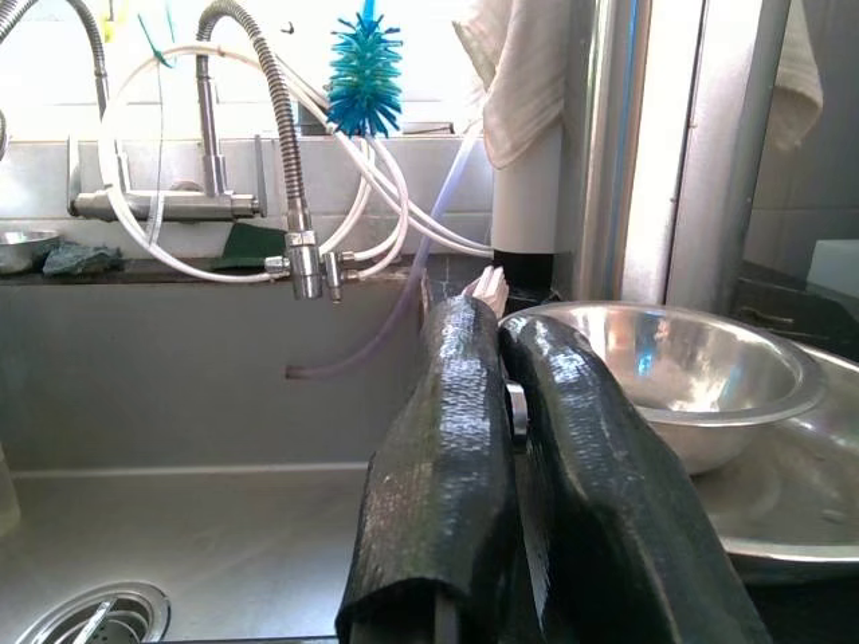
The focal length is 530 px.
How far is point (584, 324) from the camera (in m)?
0.271
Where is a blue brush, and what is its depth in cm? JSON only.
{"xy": [365, 93], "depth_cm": 39.8}
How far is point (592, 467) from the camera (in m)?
0.059
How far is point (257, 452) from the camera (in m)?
0.590
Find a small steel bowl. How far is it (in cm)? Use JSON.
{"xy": [708, 379], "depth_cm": 23.3}
